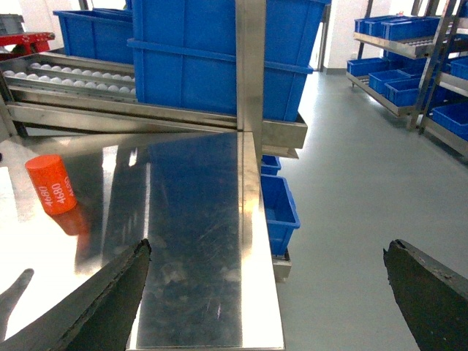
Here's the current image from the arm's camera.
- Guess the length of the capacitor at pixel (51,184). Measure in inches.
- Probably 3.7in.
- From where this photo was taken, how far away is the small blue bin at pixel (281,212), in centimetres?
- Its depth is about 127.5cm.
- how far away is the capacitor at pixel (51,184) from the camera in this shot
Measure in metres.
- About 0.432m from the camera.
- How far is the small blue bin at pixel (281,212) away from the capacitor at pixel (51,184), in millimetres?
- Close to 972mm.
